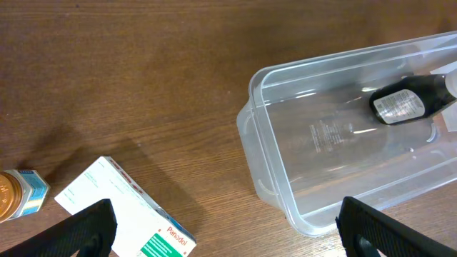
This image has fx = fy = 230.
Q1. Please estimate how far the dark bottle lies ahead of the gripper tips along its pointing axis.
A1. 6.7 inches

Q2. Relative to where the hand is now, is the container seen at (24,188) left or right?
A2. left

Q3. what's the side-to-side gap from the fingers to the dark bottle
A3. 7.9 inches right

Q4. Range to the container seen at (24,188)?
A4. 7.2 inches

